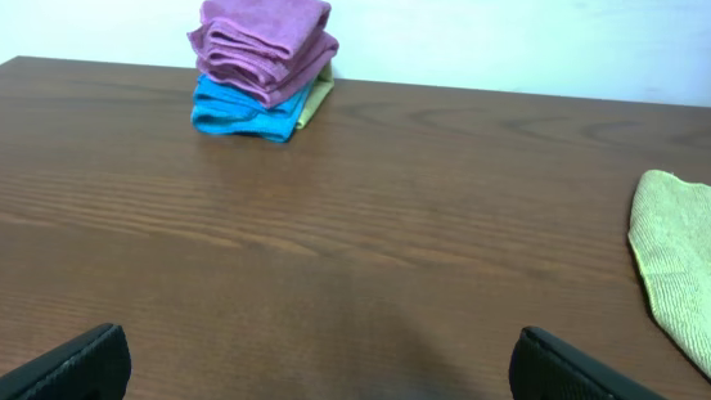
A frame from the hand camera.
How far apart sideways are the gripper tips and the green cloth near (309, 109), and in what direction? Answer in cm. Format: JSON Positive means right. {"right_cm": -1.0}
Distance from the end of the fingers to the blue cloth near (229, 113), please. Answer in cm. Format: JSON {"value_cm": 39.0}
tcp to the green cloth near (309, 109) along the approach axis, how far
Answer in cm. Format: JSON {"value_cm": 42.7}
